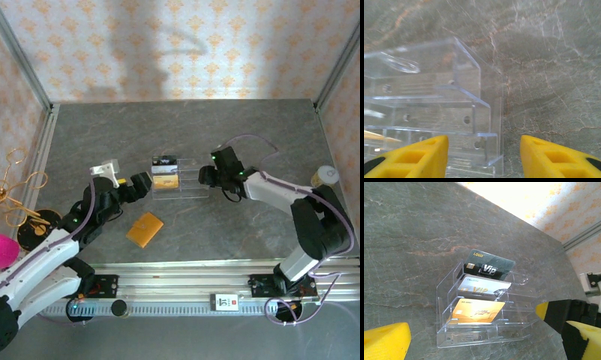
range the stand seen at (520, 315) to the spot at pixel (369, 323)	0.299 metres
farther from lens, the stand seen at (520, 315) or the spot at pixel (414, 357)	the stand seen at (520, 315)
the spot at pixel (553, 246) distance to camera	0.739 metres
the spot at pixel (508, 192) observed depth	0.562 metres
3D distance between the spot at pixel (468, 213) and the spot at pixel (508, 192)	0.208 metres
